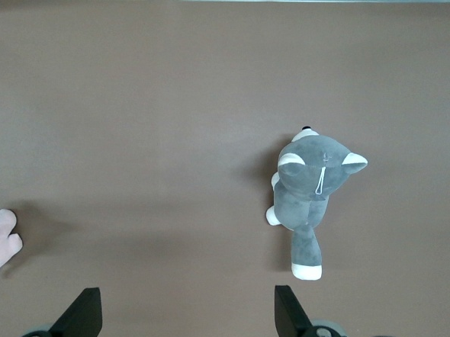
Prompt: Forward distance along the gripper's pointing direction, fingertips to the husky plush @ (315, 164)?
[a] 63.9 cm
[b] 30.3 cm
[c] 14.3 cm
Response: [b] 30.3 cm

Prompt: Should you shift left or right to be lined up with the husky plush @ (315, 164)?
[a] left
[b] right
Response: [b] right

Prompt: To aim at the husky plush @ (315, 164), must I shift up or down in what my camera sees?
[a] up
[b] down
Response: [a] up

